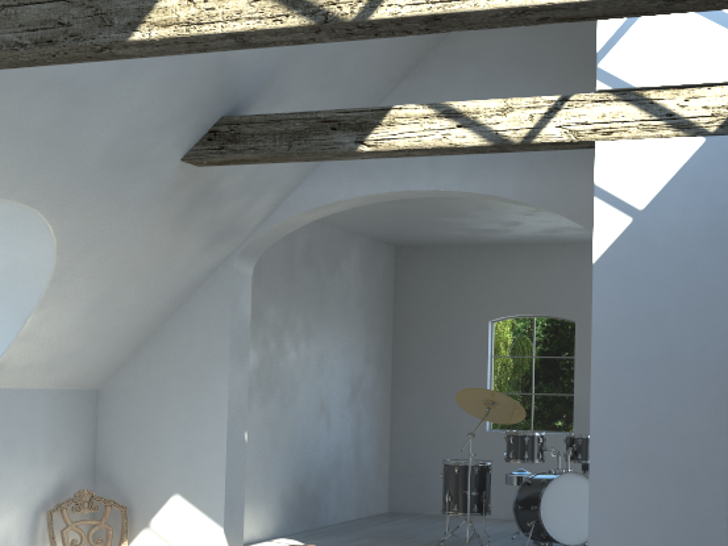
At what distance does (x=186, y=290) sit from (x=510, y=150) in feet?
9.19

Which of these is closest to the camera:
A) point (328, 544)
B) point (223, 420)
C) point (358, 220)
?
point (223, 420)

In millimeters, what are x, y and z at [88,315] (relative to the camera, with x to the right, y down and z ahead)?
(-1675, 264, 7338)

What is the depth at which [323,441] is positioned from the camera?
37.2 feet

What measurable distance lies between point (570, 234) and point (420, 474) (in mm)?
3150

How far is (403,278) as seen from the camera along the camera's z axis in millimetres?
12976

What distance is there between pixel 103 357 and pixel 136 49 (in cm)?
378

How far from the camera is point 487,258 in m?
12.6

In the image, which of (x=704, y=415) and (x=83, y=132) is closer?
(x=704, y=415)

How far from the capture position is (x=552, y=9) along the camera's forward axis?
3794 millimetres

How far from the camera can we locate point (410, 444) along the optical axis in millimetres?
12744

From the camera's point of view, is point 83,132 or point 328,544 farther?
point 328,544

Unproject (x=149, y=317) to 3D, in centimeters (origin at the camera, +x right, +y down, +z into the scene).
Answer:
(-141, 30, 787)

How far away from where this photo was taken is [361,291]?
481 inches

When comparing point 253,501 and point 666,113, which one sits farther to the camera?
point 253,501

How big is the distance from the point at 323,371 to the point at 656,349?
6245 mm

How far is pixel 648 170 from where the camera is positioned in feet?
18.1

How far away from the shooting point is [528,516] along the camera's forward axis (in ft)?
32.1

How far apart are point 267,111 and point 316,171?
0.96 m

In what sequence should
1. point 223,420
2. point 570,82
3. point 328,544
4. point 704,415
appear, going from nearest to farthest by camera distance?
point 704,415 < point 570,82 < point 223,420 < point 328,544

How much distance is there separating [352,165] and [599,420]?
279 cm

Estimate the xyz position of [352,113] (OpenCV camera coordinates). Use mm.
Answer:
(-57, -834, 6221)

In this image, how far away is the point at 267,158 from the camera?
6470mm
